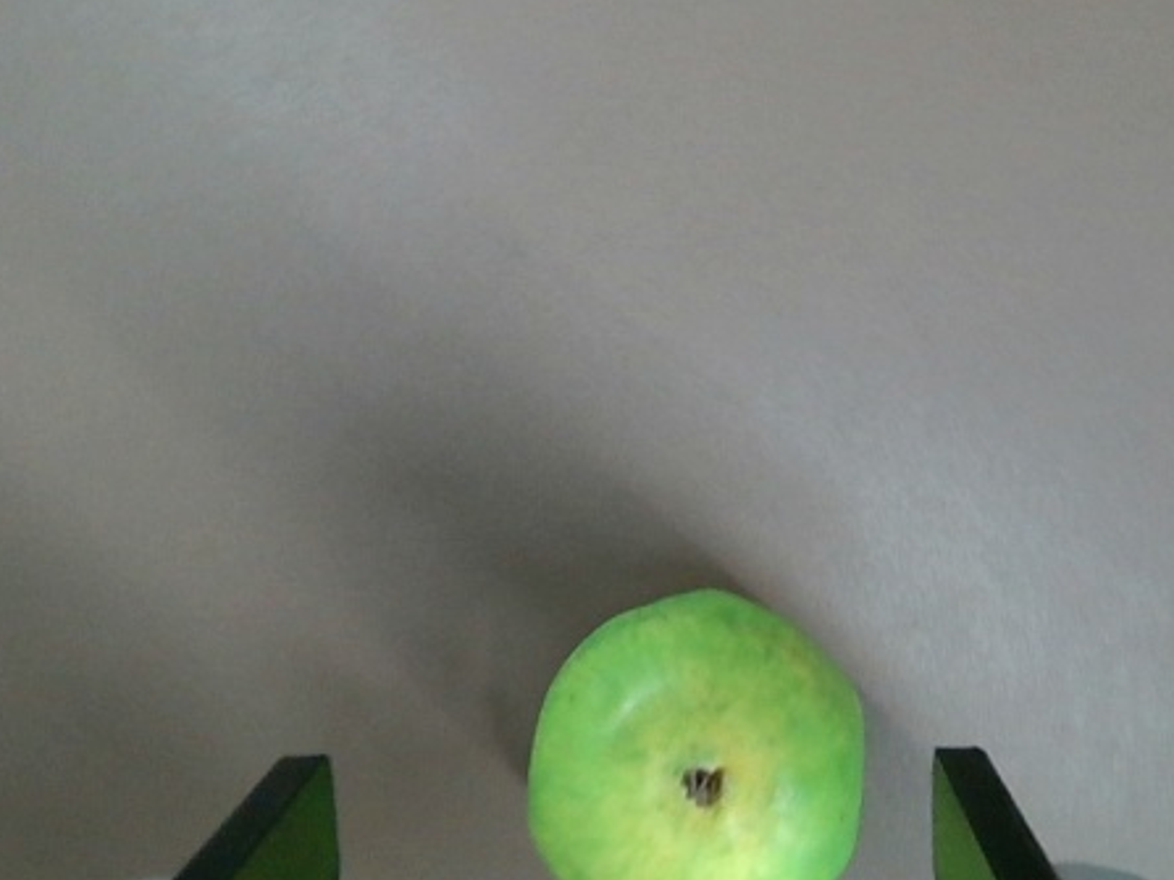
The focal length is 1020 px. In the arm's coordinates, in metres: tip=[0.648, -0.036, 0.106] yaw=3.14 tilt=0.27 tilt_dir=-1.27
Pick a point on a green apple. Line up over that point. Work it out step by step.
Green apple: at (699, 739)
Spot straight below the gripper: (663, 725)
Offset right in the image ≈ 0.007 m
Offset up in the image ≈ -0.002 m
Image right, in the arm's axes = (cos(yaw), sin(yaw)) = (cos(3.14), sin(3.14)) = (-1.000, 0.002)
Image up, in the arm's axes = (-sin(yaw), cos(yaw)) = (-0.002, -1.000)
Move = offset right × image right + offset up × image up = 0.007 × (-1.000, 0.002) + (-0.002) × (-0.002, -1.000) = (-0.007, 0.002) m
Goal = tip + move = (0.648, -0.036) + (-0.007, 0.002) = (0.641, -0.034) m
Distance to move = √((-0.007)² + 0.002²) = 0.007 m
Lined up to begin with (within 0.02 m)? 0.007 < 0.02, so yes
